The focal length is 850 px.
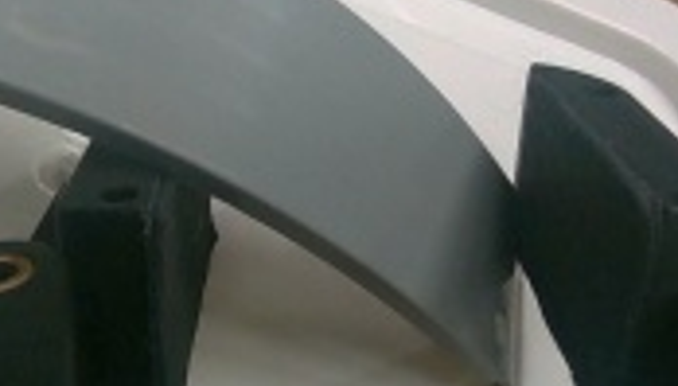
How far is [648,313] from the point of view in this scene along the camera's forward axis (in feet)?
0.268

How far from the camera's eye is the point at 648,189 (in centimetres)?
8.0

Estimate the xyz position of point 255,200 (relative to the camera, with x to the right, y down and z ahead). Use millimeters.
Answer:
(-8, 1, 78)

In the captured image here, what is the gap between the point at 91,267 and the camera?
0.073 metres

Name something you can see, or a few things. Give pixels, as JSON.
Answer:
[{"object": "curved grey plastic handle", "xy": [48, 5]}]

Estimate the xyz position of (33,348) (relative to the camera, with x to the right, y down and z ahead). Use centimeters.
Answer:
(-2.2, 1.1, 6.2)

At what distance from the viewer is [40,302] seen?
66 millimetres

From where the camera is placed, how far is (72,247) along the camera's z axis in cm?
7.3

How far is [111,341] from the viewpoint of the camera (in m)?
0.076

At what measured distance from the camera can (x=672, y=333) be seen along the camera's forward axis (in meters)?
0.082

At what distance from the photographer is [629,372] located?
0.085 metres
